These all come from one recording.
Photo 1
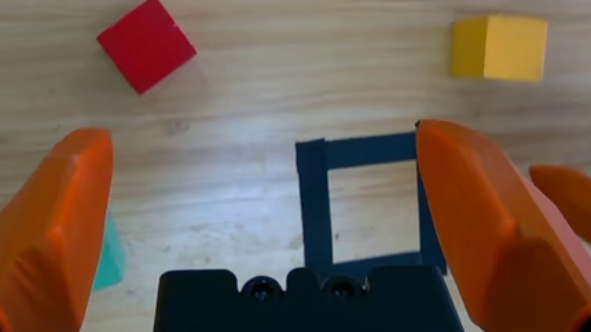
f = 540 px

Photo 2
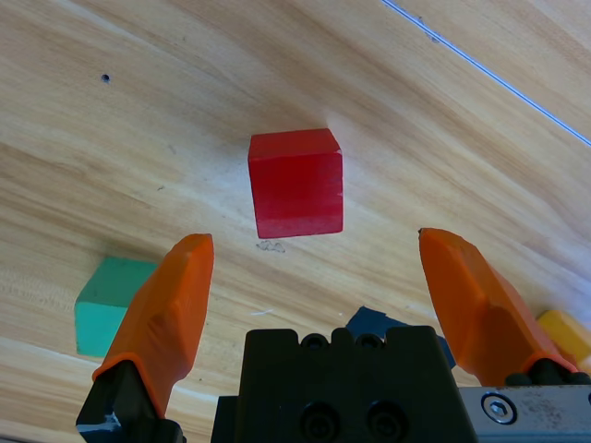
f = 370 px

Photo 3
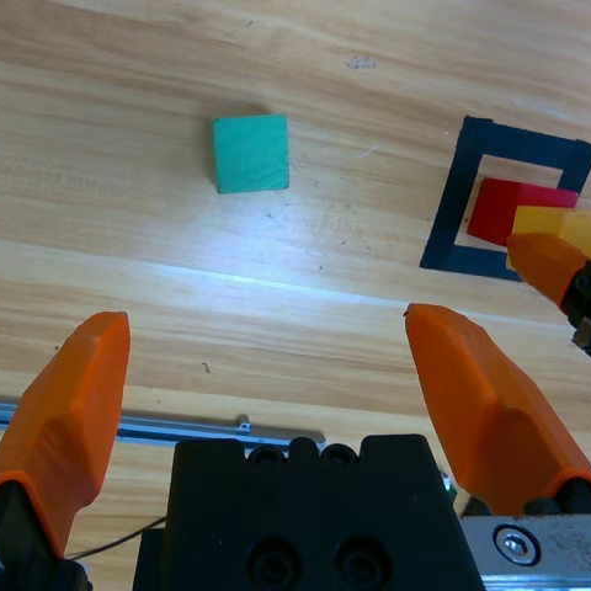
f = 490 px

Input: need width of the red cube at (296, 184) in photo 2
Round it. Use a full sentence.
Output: Edge to edge, the red cube at (296, 184) in photo 2 spans 0.04 metres.
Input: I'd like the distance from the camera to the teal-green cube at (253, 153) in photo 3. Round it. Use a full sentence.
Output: The range from the camera to the teal-green cube at (253, 153) in photo 3 is 0.26 metres.
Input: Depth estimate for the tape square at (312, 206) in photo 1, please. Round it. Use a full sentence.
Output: The distance from the camera to the tape square at (312, 206) in photo 1 is 0.36 metres.
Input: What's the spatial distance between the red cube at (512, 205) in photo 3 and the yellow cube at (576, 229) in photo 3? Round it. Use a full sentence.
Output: Between the red cube at (512, 205) in photo 3 and the yellow cube at (576, 229) in photo 3, the distance is 0.04 metres.
